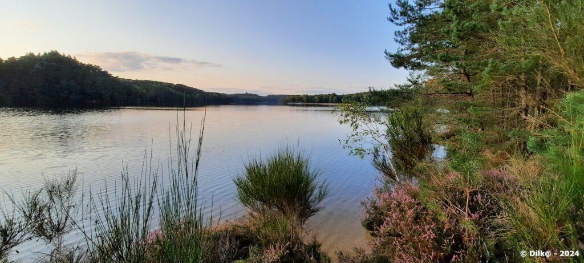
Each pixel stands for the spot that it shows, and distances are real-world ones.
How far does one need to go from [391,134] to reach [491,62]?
104 inches

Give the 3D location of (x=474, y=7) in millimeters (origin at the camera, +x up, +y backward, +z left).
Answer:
(3215, -7164, -4727)

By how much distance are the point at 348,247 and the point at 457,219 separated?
78.2 inches

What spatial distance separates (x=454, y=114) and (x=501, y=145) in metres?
2.16

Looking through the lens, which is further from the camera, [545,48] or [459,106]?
[459,106]

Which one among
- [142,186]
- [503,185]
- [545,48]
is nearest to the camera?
[545,48]

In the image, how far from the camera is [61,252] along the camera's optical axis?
3414 millimetres

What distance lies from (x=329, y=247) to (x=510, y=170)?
3330 millimetres

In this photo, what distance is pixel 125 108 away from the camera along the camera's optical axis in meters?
55.6

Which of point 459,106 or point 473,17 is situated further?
point 459,106

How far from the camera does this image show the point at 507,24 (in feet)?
15.4

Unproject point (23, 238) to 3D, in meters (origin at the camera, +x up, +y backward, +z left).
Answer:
(-1.74, -4.49, 4.35)

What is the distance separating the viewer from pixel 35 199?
12.6 feet

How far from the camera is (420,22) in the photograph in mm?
11070

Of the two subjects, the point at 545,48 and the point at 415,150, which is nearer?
the point at 545,48

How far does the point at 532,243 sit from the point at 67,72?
100291 millimetres

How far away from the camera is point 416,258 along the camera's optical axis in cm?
318

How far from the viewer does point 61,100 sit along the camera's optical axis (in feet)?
237

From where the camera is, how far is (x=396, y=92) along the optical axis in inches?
453

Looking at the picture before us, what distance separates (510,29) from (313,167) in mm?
7936

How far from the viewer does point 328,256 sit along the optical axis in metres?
4.38

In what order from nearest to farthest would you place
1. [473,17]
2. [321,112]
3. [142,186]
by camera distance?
[473,17]
[142,186]
[321,112]

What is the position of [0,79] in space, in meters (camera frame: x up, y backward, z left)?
(12.62, -67.38, 70.95)
